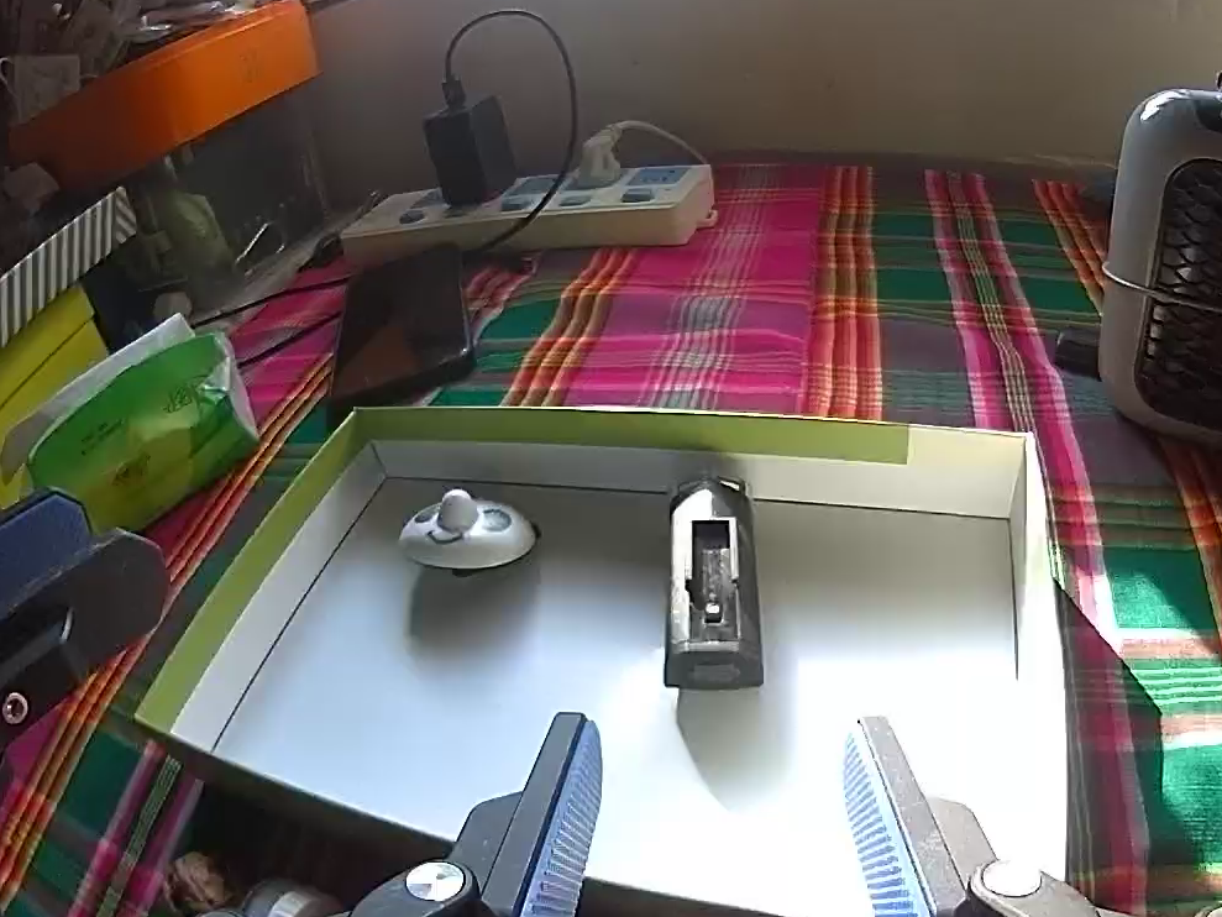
Q1. Moving a pointer leftward across the image, is the white spinner at 466,530 reached after the dark block at 713,586?
A1. yes

Q2. If a cloth were dragged sideways across the view toward the right, which would be the final one it met, the white spinner at 466,530 or the dark block at 713,586?
A2. the dark block

